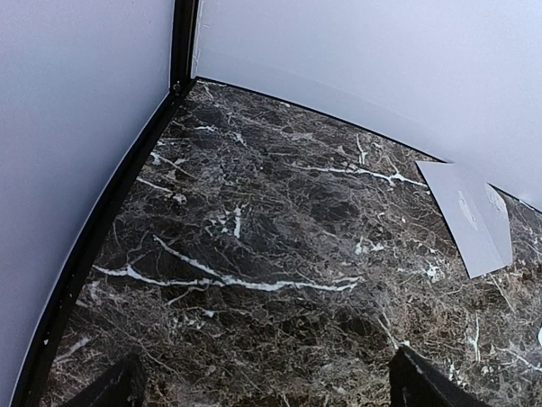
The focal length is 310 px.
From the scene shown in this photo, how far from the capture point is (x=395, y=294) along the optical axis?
33.8 centimetres

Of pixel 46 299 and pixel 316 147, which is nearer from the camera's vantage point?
pixel 46 299

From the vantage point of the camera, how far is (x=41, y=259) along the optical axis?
0.803 feet

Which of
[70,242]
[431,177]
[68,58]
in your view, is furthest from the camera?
[431,177]

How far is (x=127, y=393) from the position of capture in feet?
0.246

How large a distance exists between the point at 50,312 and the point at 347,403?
1.053 ft

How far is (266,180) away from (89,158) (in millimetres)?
215

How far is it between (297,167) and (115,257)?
0.840 feet

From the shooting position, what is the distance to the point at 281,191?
1.260 ft

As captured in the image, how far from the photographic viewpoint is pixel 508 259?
42.5 cm

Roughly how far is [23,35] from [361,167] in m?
0.437

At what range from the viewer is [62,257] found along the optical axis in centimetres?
28.9

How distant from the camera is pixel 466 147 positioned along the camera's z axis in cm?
51.4

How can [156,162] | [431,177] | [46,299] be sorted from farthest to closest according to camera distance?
[431,177] → [156,162] → [46,299]

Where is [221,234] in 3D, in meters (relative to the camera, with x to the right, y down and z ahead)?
(-0.053, 0.033, 0.329)

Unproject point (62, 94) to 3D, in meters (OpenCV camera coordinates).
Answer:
(-0.183, -0.097, 0.218)

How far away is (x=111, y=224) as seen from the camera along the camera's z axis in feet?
0.987

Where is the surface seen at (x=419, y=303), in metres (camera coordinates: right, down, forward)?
(0.183, 0.122, 0.337)

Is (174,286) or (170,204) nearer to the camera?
(174,286)

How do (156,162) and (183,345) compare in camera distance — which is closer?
(183,345)

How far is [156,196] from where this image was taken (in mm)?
335

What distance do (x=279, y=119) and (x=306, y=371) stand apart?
352 millimetres
